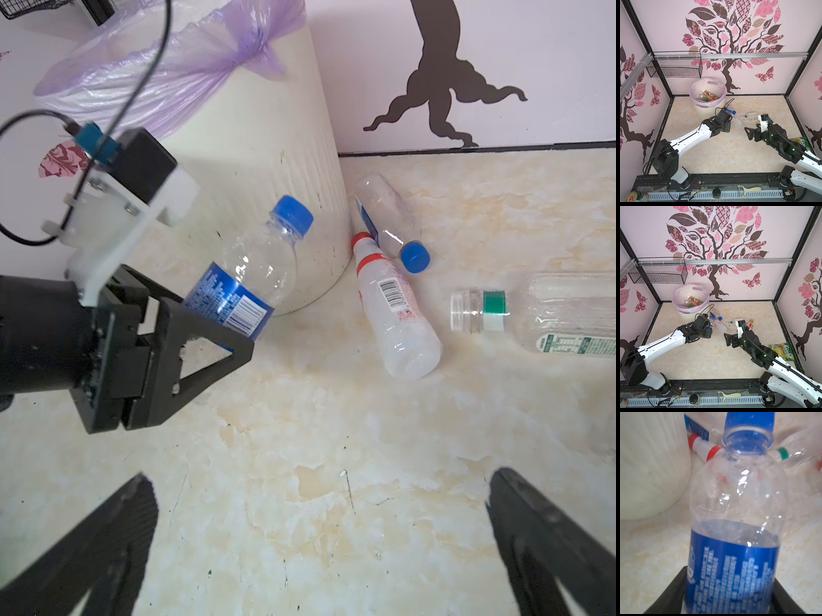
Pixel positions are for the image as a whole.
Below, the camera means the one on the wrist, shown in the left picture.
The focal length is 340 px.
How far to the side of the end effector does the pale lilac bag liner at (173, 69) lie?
9.7 centimeters to the left
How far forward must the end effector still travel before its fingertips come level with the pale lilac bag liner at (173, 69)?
21.3 centimeters
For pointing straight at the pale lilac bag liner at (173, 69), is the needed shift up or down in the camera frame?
up
